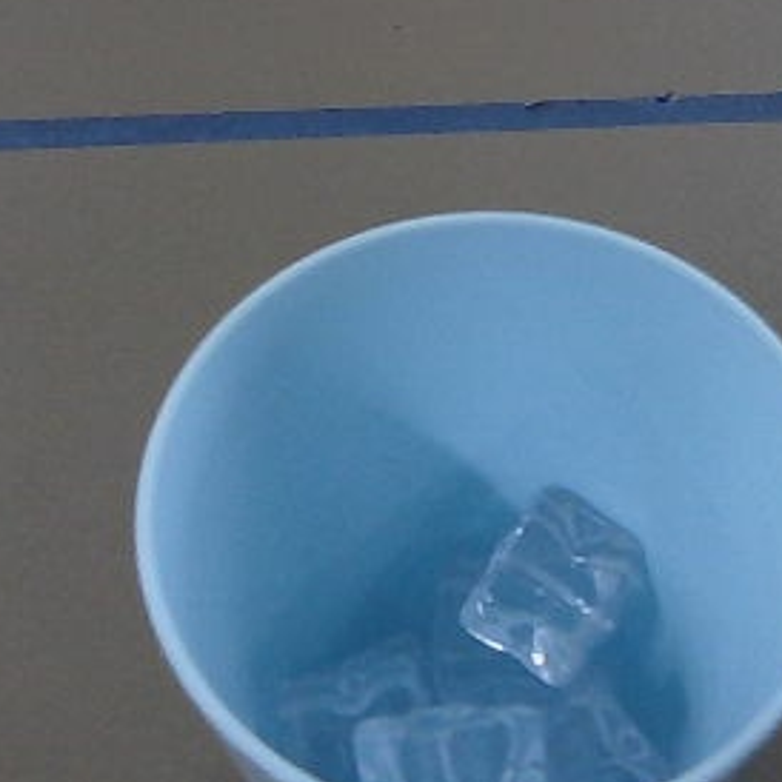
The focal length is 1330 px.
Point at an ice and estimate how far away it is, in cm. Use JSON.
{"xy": [563, 580], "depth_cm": 18.8}
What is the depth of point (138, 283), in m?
0.269
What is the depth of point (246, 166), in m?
0.292
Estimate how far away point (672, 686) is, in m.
0.182
